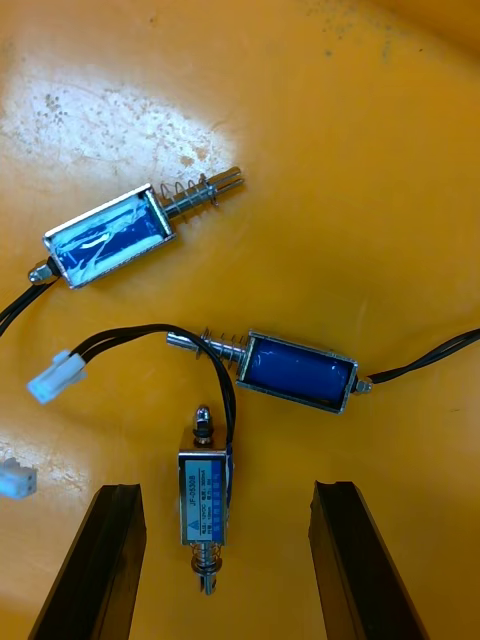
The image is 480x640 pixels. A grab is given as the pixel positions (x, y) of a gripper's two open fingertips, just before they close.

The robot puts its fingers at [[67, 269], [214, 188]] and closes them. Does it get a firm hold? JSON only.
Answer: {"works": false, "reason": "too_narrow"}

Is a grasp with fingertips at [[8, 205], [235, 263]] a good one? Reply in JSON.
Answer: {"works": true}

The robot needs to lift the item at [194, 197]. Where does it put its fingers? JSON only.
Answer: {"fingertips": [[106, 163], [171, 290]]}

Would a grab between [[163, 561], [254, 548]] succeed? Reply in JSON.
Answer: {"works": true}

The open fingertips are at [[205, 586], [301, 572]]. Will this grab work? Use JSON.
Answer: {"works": false, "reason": "off_balance"}

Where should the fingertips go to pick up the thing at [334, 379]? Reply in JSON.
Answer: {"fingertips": [[142, 462], [273, 449]]}

